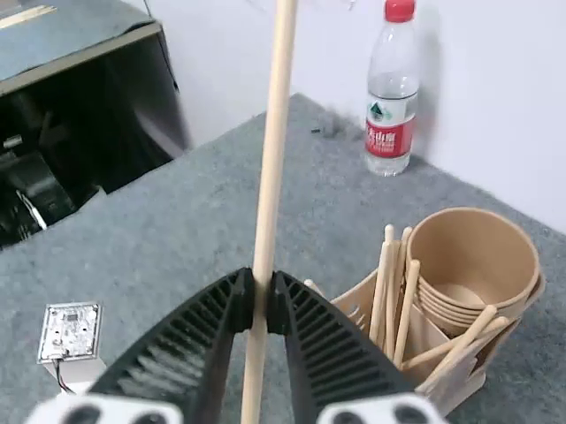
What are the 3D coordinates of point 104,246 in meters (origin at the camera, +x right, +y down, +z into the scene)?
(-0.238, 0.053, 0.551)

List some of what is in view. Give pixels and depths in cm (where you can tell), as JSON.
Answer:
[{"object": "basket", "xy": [442, 375]}, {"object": "wooden chopstick", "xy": [274, 150], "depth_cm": 12.8}, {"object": "bottle", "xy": [389, 88], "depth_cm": 47.1}]

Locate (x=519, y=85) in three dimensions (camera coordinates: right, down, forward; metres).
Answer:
(0.248, -0.127, 0.416)

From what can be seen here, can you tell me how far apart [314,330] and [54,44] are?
1306 millimetres

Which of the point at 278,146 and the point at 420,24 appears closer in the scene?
the point at 278,146

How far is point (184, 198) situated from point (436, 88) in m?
0.370

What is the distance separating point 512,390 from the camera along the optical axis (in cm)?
34.4

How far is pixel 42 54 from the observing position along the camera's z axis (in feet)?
3.586

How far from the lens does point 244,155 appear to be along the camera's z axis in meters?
0.636

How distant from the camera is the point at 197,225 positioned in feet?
1.803

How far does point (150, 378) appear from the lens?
0.273 feet

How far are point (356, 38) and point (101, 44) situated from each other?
32.43 inches

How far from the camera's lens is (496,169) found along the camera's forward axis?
0.486 m

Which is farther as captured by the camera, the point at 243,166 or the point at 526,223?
the point at 243,166

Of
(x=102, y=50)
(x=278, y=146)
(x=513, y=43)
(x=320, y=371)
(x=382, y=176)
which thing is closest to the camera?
(x=320, y=371)

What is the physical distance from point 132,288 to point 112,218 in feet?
0.455

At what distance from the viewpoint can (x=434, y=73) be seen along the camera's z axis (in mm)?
488

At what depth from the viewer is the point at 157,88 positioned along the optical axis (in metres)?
1.327
